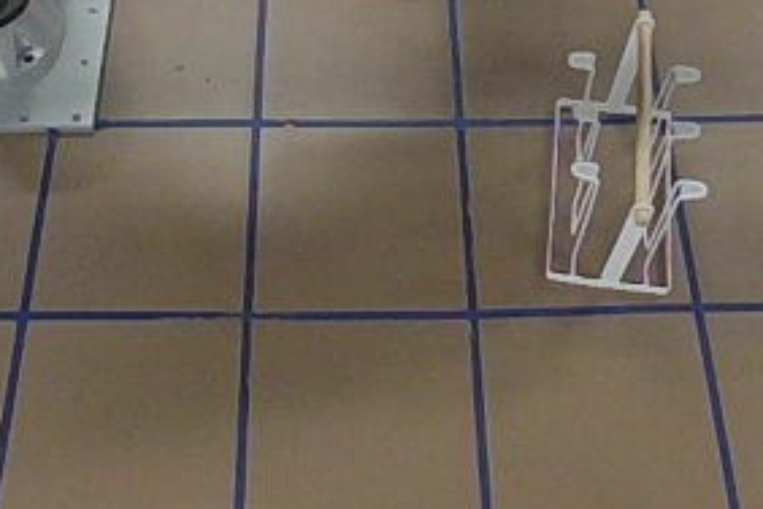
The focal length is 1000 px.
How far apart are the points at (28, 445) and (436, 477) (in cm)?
40.7
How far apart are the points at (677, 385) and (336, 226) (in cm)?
39.5
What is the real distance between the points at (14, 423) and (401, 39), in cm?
62.5
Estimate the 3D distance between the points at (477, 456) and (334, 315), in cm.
20.6
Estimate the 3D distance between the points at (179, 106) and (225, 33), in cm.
12.0
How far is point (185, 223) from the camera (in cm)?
111.5
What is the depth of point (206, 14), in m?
1.260
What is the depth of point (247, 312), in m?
1.059
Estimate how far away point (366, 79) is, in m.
1.213
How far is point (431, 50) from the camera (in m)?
1.229
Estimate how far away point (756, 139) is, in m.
1.161
